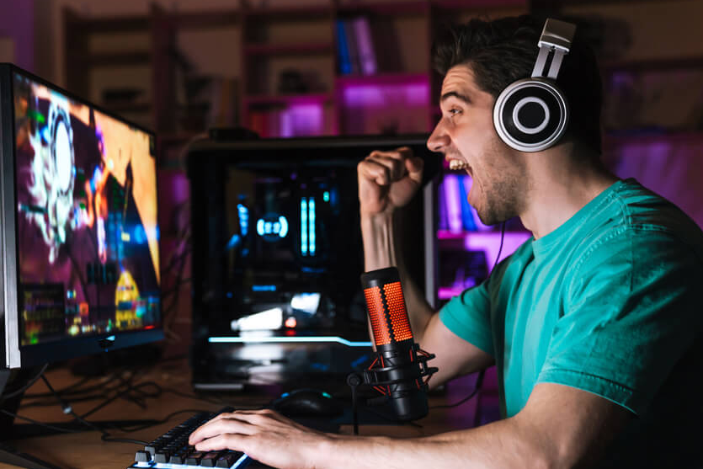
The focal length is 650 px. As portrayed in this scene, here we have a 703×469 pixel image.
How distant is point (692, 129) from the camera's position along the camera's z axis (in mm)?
3297

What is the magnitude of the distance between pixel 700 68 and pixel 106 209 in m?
3.39

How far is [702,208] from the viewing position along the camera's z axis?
3.46m

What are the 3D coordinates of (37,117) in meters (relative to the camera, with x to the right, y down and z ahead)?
(-0.41, -0.15, 0.85)

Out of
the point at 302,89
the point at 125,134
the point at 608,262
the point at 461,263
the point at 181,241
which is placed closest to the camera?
the point at 608,262

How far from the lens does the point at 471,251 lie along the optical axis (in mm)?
3130

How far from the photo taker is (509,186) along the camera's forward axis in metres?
0.98

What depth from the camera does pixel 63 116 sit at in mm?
921

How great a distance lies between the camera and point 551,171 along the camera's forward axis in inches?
37.0

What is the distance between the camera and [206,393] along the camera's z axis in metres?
1.24

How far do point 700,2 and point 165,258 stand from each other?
3222 mm

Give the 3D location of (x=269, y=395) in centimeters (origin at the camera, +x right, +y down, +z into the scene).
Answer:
(-16, 31, 124)

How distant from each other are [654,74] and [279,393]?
3.06 meters

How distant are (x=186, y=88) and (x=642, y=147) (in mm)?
2552

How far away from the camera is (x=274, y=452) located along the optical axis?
2.41ft

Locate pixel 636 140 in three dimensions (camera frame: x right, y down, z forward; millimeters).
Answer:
(1422, -471, 3305)

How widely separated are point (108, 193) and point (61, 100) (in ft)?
0.56

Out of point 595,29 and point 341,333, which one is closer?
point 341,333

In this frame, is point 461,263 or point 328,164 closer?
point 328,164

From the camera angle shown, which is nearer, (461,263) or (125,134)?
(125,134)

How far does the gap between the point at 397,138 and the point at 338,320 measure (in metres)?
0.37

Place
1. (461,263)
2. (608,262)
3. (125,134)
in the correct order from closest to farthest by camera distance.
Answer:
(608,262) → (125,134) → (461,263)

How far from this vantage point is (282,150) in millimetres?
1275
